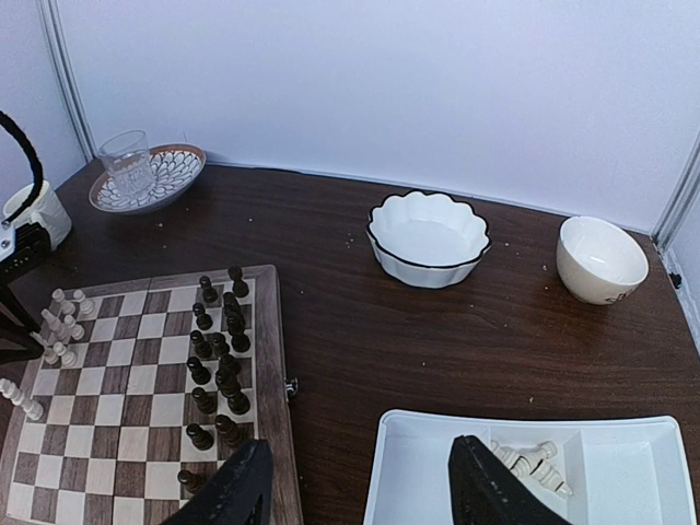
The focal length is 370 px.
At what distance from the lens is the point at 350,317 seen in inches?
14.55

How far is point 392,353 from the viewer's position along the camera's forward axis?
0.337 metres

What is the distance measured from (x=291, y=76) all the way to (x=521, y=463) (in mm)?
560

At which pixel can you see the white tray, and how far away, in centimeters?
[634,481], 21.9 centimeters

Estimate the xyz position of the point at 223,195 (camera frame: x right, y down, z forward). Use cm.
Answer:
(-20.0, -9.8, 53.5)

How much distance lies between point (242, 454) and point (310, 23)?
1.745ft

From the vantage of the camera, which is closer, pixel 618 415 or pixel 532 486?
pixel 532 486

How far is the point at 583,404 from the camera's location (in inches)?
11.30

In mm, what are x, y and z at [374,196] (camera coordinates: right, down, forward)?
(28, -92, 532)

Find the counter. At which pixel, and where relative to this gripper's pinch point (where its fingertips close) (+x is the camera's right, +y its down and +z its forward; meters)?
(361, 317), offset (0.004, 0.004, 0.277)

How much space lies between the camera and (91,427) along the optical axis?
0.239m

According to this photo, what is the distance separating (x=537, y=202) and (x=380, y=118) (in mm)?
283

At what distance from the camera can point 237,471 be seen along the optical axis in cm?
7.3

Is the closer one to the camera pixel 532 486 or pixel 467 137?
pixel 532 486

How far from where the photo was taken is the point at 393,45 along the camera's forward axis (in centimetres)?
44.7

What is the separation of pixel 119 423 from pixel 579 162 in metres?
0.651

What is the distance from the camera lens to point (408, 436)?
0.273 meters

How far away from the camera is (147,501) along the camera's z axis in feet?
0.662

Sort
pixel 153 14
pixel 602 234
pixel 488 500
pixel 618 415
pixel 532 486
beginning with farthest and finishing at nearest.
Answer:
pixel 153 14, pixel 602 234, pixel 618 415, pixel 532 486, pixel 488 500
